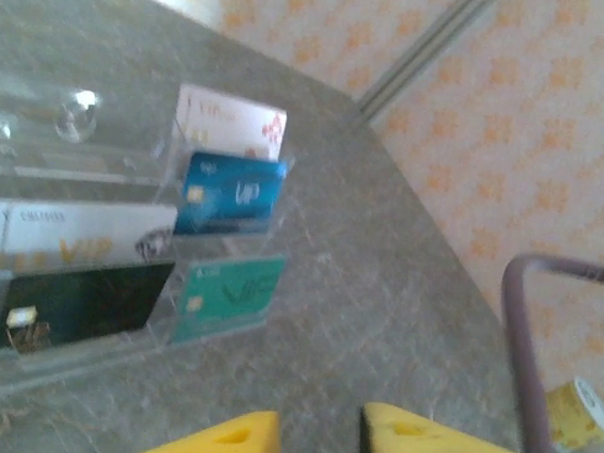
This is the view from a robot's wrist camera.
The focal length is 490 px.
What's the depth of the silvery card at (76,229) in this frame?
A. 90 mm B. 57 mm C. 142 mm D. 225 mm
D
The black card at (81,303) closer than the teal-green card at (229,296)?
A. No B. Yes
B
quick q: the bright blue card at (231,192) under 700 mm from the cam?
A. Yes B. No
A
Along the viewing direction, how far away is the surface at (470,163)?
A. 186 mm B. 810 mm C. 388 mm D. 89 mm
B
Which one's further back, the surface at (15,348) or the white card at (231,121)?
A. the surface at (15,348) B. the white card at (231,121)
B
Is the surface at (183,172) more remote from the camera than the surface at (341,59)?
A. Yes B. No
B
